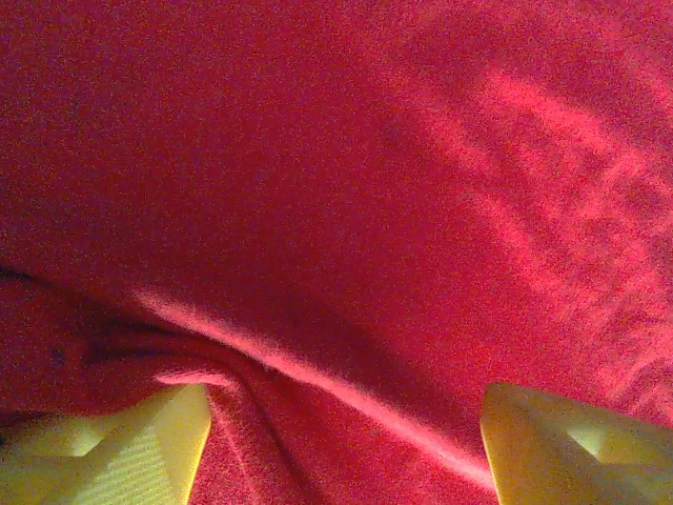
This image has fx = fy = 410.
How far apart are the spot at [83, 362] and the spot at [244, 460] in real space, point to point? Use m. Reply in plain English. Straight-line distance, the spot at [83, 362] to the spot at [244, 460]: 0.046m.
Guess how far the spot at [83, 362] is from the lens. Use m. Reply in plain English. The depth of the spot at [83, 362] is 0.080m.
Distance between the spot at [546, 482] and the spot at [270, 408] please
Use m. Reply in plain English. The distance from the spot at [546, 482] to the spot at [270, 408] is 0.063m.
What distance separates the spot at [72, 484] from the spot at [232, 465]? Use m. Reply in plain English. The 3D distance between the spot at [72, 484] and the spot at [232, 465] comes to 0.052m.
